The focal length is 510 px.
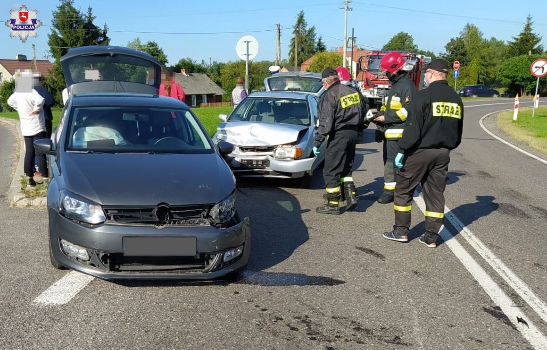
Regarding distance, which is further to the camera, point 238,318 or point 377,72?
point 377,72

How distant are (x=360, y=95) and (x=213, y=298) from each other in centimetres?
424

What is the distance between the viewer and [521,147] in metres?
15.2

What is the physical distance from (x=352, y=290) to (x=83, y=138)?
3.05 metres

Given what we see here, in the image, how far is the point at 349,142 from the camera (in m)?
6.93

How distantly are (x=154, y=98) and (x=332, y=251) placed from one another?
277 centimetres

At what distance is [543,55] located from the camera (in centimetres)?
6041

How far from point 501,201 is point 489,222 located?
1414mm

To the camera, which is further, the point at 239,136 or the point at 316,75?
the point at 316,75

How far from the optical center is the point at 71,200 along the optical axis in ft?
13.4

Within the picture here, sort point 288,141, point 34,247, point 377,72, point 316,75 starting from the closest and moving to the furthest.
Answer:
point 34,247, point 288,141, point 316,75, point 377,72

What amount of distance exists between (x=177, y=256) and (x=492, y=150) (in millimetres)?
12344

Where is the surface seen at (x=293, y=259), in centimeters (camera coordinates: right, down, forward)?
(20, 84, 510)

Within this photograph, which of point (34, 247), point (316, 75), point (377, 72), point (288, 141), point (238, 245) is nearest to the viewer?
point (238, 245)

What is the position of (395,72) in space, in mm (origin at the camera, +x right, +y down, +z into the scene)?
(1732, -1460, 7250)

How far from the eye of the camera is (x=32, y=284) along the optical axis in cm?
430

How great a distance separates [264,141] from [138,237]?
442cm

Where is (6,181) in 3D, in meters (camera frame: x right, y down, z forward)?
(-4.72, 0.11, 9.01)

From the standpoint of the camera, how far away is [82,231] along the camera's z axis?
154 inches

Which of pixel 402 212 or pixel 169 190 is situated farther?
pixel 402 212

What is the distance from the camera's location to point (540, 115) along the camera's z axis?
86.0 feet

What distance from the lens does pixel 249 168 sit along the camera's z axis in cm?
810

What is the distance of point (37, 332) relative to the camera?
348 cm
